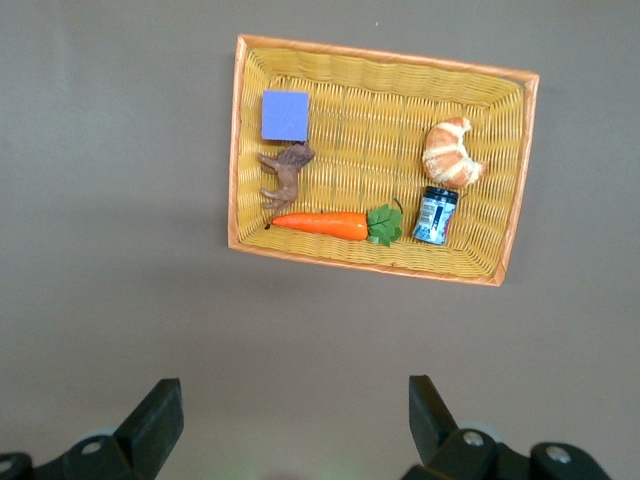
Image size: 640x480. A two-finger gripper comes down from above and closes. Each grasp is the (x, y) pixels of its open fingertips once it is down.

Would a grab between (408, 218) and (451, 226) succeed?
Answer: Yes

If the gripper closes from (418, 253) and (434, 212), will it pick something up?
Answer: No

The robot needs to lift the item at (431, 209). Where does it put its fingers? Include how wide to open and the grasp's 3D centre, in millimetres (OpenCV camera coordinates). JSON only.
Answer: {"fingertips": [[411, 209], [453, 219]], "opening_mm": 66, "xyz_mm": [163, -40, 572]}

